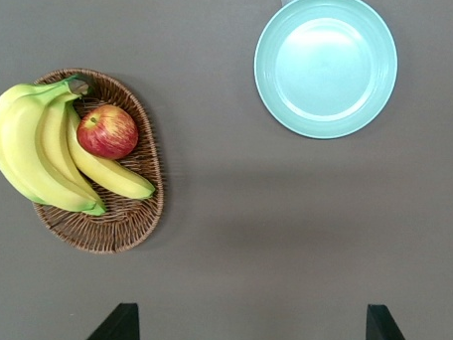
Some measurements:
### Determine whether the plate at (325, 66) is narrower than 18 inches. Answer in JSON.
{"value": true}

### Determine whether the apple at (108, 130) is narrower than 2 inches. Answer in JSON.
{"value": false}

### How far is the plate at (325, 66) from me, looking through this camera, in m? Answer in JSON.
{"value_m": 0.548}

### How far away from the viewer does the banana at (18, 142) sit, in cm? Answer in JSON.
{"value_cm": 46.6}

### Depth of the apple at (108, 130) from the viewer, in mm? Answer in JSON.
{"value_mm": 508}

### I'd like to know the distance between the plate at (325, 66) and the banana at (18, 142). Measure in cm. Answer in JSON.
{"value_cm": 40.9}

